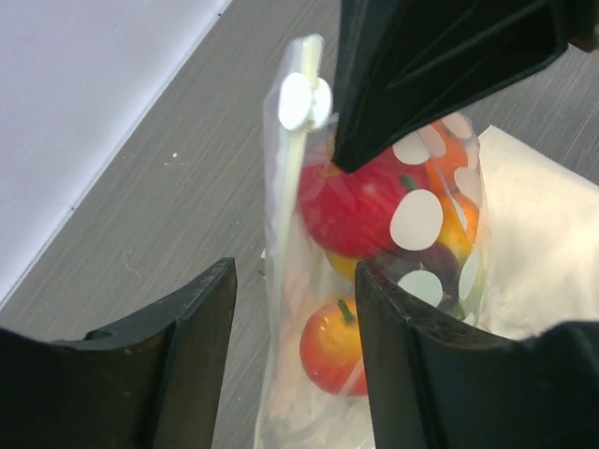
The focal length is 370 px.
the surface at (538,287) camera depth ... 0.31 meters
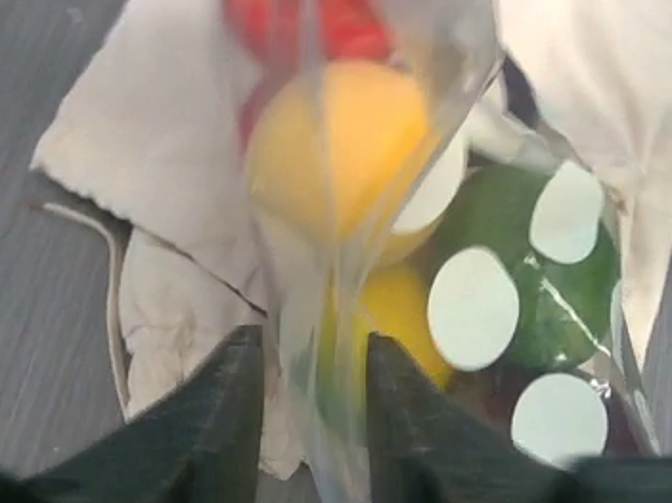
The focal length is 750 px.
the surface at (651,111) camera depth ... 0.40 meters
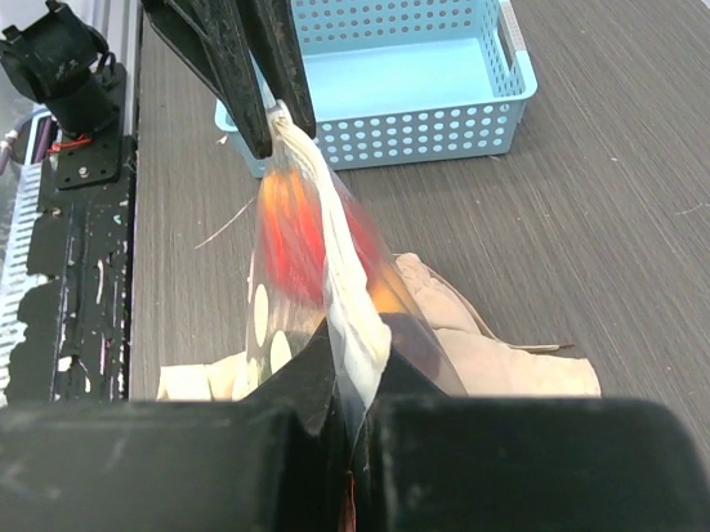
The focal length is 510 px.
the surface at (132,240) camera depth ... 0.52 meters
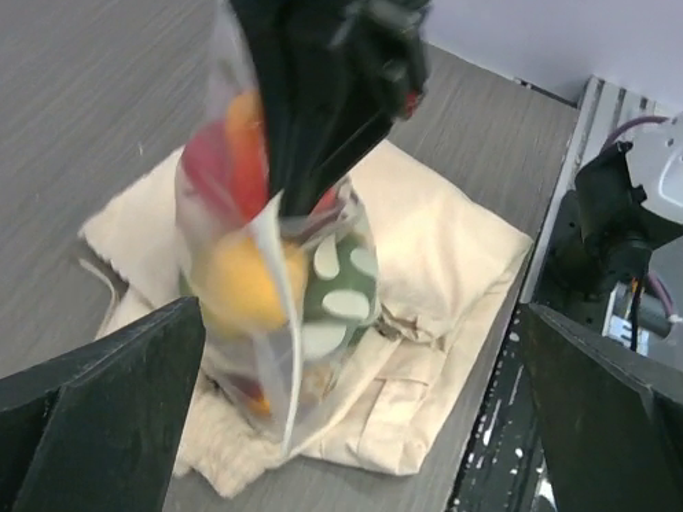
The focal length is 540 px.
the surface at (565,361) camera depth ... 0.11 meters
